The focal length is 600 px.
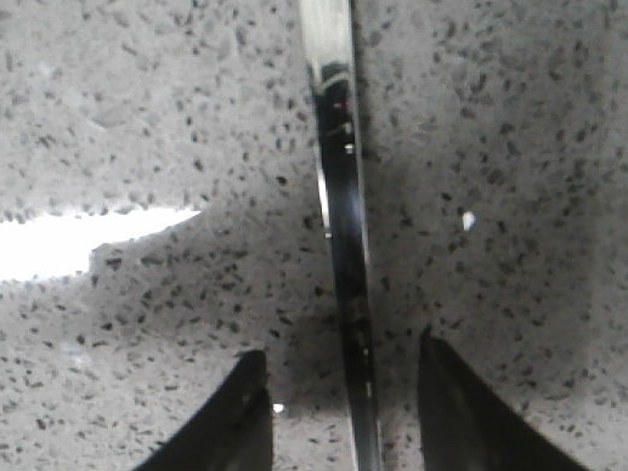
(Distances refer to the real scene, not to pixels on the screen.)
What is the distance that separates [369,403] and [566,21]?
0.086 m

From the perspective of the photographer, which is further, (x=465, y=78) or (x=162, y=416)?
(x=162, y=416)

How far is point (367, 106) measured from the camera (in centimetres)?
11.4

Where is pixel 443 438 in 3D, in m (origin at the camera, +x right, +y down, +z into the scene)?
(0.020, 0.031, 0.092)

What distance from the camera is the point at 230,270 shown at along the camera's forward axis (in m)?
0.123

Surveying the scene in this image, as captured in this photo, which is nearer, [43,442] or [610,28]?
[610,28]

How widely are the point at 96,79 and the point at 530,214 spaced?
0.287ft

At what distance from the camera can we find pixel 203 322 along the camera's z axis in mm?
126

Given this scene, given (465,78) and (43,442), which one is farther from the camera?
(43,442)

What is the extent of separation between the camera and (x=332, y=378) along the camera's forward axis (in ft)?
0.427

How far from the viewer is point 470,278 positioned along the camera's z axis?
12.4 cm

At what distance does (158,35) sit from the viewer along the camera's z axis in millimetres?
109

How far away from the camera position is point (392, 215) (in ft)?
0.393

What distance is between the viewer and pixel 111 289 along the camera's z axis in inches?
4.87

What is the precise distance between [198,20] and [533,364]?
0.098 metres

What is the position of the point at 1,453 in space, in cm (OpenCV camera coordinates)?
(-6.8, 4.7, 13.5)

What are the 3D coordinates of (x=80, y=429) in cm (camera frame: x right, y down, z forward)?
(-5.0, 4.2, 13.3)

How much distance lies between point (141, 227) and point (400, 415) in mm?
69

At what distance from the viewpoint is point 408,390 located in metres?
0.131

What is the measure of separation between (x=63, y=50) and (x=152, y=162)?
0.081 ft
